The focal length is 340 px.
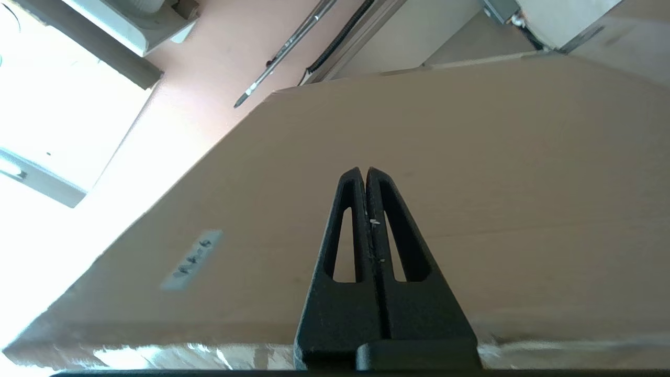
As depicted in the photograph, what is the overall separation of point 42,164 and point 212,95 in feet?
3.32

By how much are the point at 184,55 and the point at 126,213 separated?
3.259 feet

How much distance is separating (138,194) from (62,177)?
0.38m

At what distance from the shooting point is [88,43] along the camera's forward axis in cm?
132.7

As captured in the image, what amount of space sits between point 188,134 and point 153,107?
0.19 meters

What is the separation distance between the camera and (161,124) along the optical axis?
157.5 centimetres

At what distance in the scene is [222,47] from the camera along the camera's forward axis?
4.499 feet

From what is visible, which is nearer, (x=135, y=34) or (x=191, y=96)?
(x=135, y=34)

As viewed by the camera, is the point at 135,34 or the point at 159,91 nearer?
the point at 135,34

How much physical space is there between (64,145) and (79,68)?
0.45 meters

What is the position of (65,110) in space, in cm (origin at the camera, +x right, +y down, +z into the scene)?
(-124.4, -36.6, 152.7)

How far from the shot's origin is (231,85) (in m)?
1.46

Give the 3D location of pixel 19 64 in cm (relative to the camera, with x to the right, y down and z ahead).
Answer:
(-133.4, -52.9, 140.4)

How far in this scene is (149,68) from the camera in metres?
1.43

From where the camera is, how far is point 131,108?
1.52 meters

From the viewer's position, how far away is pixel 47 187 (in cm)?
173.5

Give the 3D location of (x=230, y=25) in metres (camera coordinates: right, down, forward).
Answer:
(-0.423, -0.650, 1.326)

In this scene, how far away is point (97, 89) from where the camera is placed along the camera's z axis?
4.806ft

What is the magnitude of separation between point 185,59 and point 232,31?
0.806 ft

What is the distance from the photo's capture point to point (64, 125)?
1.57 meters
